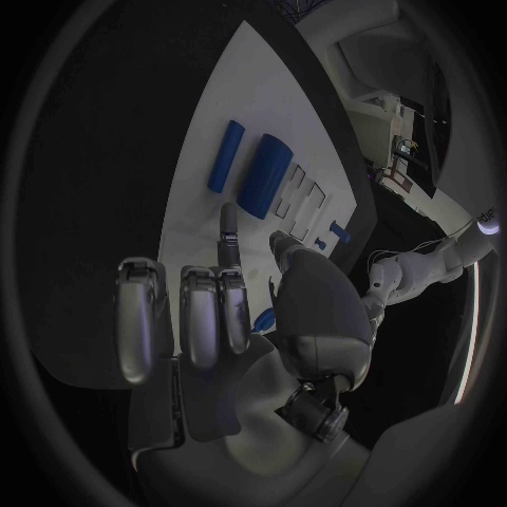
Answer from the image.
- Estimate how far from the lens the cylinder at (271, 158) is.
- About 112 mm
- The cylinder at (271, 158): how wide?
- About 29 mm
